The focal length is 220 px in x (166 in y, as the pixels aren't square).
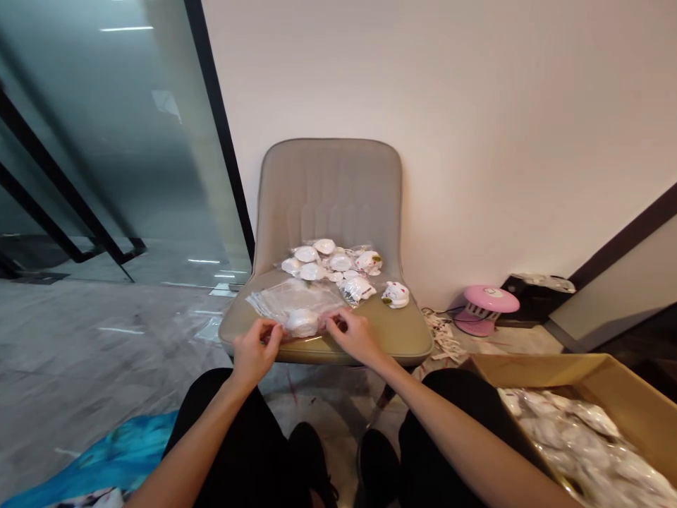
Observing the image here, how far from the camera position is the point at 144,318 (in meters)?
1.004

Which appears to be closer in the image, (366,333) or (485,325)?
(366,333)

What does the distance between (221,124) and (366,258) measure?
64.5cm

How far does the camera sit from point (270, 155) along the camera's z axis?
1.926ft

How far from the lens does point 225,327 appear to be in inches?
19.04

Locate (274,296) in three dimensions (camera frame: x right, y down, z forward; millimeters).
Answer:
(-164, 145, 555)

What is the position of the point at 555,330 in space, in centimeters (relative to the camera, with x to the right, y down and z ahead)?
(94.2, 44.5, 108.6)

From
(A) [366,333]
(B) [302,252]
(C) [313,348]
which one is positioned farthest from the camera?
(B) [302,252]

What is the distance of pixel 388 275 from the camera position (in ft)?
2.239

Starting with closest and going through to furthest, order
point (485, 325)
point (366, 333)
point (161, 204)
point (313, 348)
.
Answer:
1. point (366, 333)
2. point (313, 348)
3. point (485, 325)
4. point (161, 204)

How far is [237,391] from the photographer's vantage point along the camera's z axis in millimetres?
328

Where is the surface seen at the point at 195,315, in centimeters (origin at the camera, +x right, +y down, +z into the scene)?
(-70.5, 40.7, 104.5)

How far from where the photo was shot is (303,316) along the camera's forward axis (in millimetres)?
458

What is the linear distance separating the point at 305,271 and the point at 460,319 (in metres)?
0.882

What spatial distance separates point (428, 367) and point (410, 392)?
0.644 m

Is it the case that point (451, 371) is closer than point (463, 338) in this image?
Yes

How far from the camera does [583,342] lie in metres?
0.982

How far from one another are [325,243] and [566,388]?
101.0 centimetres

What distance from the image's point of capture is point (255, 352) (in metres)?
0.353

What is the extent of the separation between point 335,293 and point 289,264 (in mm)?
176

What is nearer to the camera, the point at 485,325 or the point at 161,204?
the point at 485,325

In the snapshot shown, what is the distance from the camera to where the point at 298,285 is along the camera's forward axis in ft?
2.061

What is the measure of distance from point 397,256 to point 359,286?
0.620ft
